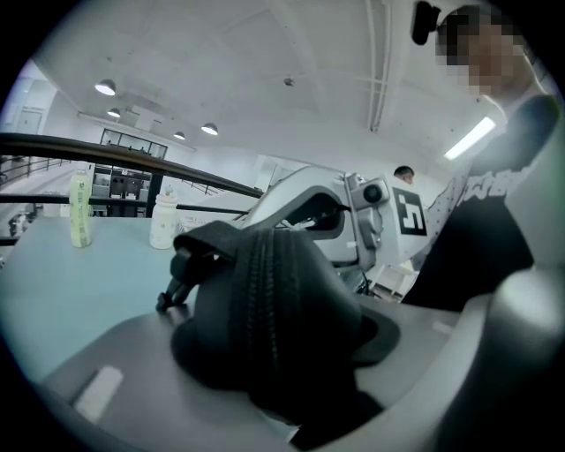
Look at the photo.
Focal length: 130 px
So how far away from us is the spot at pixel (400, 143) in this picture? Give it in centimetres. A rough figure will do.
approximately 235 cm
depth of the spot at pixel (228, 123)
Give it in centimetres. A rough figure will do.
approximately 413 cm
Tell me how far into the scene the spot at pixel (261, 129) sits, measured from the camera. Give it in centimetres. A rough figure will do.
approximately 380 cm
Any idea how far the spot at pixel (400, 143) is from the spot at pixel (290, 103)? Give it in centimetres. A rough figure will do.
approximately 301 cm
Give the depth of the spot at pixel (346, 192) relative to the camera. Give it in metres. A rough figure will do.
approximately 0.13 m
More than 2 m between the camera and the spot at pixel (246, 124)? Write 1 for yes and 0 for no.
1
